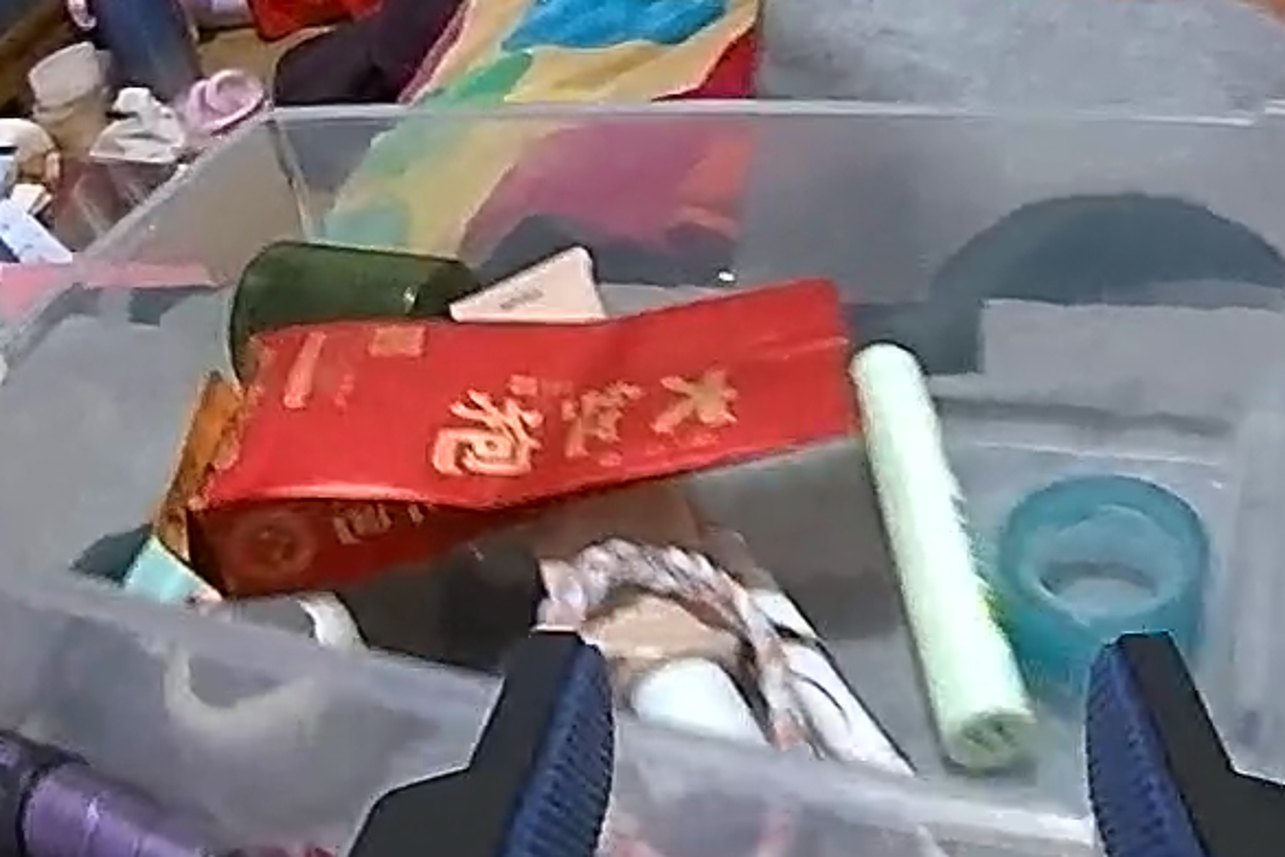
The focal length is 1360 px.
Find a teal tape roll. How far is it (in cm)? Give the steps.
Pixel: (1106, 564)
Endpoints: (1002, 621), (1207, 536)
Size in the image = sqrt((1207 - 1002)**2 + (621 - 536)**2) = 222 px
True size ~ 3.9 cm
Distance from the camera = focal length * true size / size in the image = 1360 * 3.9 / 222 = 23.9 cm
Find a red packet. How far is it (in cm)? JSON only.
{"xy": [514, 432], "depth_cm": 24.5}
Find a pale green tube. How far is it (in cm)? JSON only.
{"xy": [941, 564], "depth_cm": 23.9}
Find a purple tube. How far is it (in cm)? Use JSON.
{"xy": [53, 816], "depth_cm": 20.1}
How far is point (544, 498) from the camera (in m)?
0.231
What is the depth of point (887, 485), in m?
0.261
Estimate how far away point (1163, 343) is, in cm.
27.8
